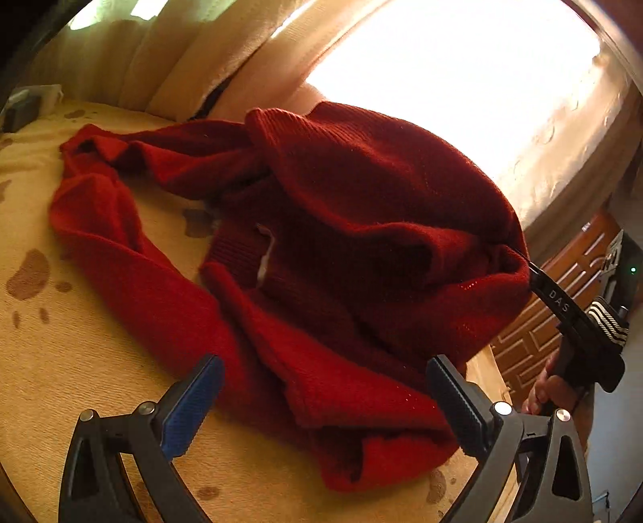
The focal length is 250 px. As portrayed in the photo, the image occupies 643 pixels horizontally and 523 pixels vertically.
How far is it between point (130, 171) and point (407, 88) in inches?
17.94

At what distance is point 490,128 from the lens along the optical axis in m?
0.415

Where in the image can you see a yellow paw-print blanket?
(52, 362)

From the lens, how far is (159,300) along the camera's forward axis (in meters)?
0.115

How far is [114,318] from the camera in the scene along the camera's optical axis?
11.1 cm

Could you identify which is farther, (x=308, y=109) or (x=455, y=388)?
(x=308, y=109)

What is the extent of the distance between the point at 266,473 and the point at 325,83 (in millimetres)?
492

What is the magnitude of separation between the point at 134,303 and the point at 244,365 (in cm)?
7.3

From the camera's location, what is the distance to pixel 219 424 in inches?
4.56

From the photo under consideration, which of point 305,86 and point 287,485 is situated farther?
point 305,86

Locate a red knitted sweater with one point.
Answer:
(321, 225)

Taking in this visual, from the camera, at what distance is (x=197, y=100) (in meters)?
0.259

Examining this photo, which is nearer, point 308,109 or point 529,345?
point 308,109

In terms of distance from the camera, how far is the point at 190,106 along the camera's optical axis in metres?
0.264

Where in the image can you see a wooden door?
(580, 273)

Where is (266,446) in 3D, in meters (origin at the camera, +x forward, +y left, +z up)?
(0.122, 0.035, -0.097)

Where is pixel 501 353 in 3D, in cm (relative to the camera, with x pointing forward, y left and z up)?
(127.7, -116.5, -46.1)

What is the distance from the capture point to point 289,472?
4.61 inches

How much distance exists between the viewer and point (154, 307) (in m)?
0.112

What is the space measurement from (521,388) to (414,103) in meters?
1.699
